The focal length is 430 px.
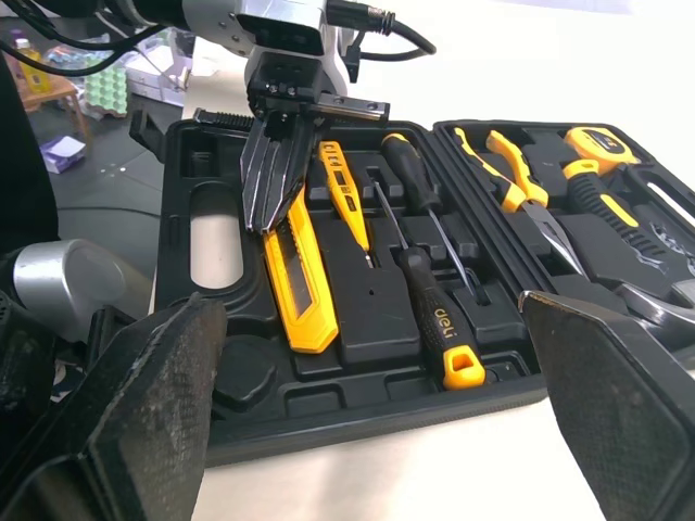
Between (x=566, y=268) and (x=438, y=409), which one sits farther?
(x=566, y=268)

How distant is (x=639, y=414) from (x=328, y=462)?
13.4cm

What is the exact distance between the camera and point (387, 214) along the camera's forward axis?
26.6 cm

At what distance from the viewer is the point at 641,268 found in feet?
0.814

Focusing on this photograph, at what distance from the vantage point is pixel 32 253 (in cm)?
35.2

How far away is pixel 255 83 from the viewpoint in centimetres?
22.6

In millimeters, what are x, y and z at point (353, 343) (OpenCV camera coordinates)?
(5, 38, 196)

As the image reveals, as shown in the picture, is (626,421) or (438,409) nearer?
(626,421)

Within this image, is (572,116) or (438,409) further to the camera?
(572,116)

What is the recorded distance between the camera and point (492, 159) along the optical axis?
320 mm

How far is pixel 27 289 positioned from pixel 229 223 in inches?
7.98

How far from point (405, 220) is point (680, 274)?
6.52 inches

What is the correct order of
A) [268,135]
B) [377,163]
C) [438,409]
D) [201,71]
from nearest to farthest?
[438,409] → [268,135] → [377,163] → [201,71]

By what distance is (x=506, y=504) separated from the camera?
0.168 metres

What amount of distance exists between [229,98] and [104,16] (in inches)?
4.24

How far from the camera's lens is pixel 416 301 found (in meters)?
0.216

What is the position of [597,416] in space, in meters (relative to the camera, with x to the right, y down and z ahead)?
(0.043, 0.026, 0.071)

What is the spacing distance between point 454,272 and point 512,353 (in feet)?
0.175

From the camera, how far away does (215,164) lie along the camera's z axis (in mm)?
285

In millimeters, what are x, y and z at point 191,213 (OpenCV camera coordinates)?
(-89, -28, 253)

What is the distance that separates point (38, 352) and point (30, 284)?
0.254 ft

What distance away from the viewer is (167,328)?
0.243ft

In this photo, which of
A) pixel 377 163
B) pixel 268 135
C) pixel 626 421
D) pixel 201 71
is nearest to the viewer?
pixel 626 421
